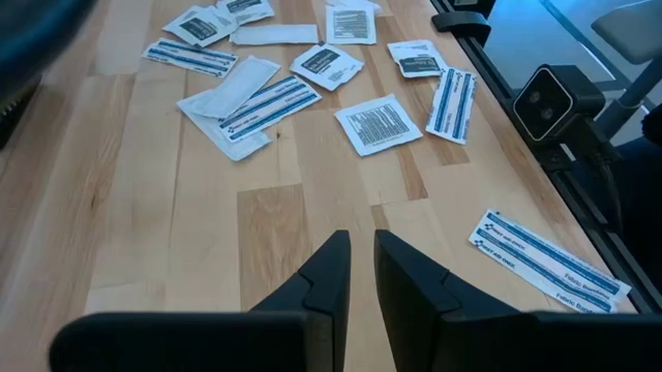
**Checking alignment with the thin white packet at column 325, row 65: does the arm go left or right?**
Pretty sure it's left.

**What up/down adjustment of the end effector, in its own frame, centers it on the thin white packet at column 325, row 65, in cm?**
It's 5.7 cm up.

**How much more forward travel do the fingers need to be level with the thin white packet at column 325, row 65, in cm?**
Something like 24.0 cm.

